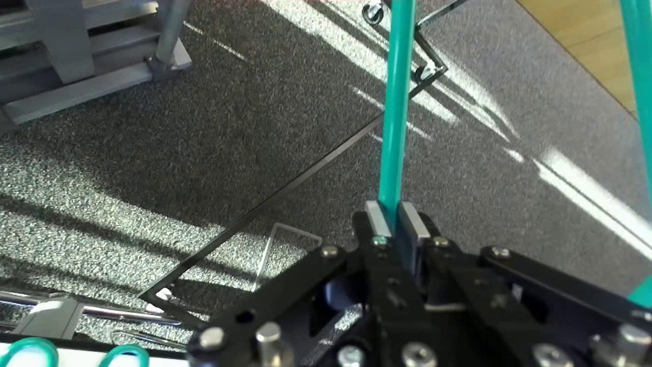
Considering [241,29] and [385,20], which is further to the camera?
[385,20]

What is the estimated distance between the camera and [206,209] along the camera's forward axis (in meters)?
1.145

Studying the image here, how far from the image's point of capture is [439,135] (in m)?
1.734

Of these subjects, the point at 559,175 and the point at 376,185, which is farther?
the point at 559,175

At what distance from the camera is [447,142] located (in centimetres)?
175.9

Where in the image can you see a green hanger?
(395, 116)

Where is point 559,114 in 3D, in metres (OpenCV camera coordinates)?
(1.600, -0.457, 2.338)

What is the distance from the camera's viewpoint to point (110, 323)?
984 millimetres

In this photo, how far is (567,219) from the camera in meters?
2.288

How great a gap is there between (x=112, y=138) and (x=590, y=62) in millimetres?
3036

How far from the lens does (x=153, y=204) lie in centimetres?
107.0

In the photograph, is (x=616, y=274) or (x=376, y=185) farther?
(x=616, y=274)

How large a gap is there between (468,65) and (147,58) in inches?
63.04

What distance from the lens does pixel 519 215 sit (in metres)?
2.021

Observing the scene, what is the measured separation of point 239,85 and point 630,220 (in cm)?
320.1

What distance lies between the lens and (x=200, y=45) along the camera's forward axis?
1.179 meters

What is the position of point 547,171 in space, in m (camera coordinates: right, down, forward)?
(1.438, -0.073, 2.210)

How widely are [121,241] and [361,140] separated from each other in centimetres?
95.7
